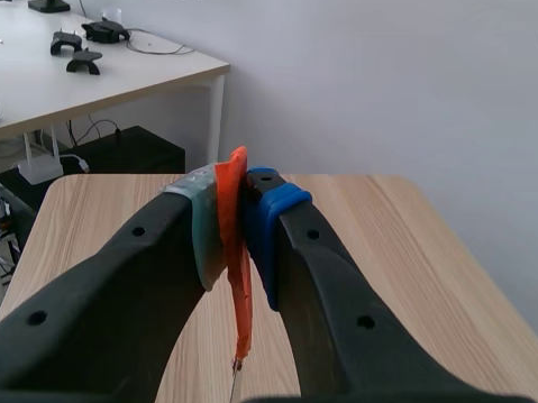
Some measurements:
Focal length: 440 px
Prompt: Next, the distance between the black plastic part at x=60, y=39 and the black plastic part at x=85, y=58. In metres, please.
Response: 0.140 m.

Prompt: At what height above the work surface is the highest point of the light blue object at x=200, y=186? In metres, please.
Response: 0.340 m.

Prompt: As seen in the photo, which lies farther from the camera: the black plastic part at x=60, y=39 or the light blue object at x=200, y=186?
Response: The black plastic part.

